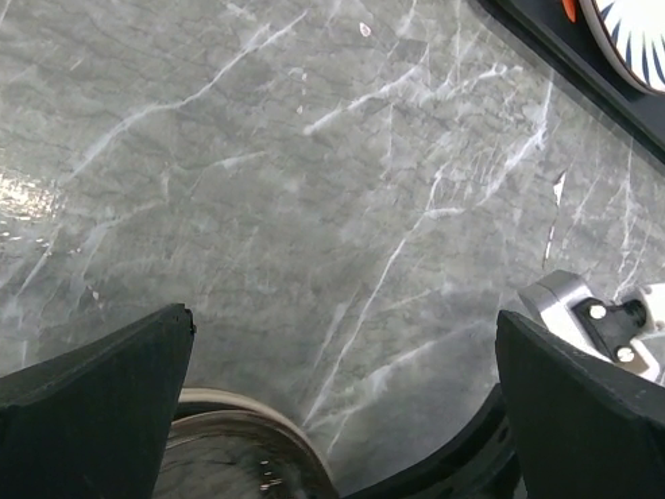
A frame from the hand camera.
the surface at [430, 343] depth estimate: 29 centimetres
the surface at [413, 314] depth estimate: 29 centimetres
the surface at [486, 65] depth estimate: 32 centimetres
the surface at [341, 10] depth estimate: 26 centimetres
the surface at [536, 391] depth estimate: 11 centimetres
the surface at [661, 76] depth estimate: 40 centimetres
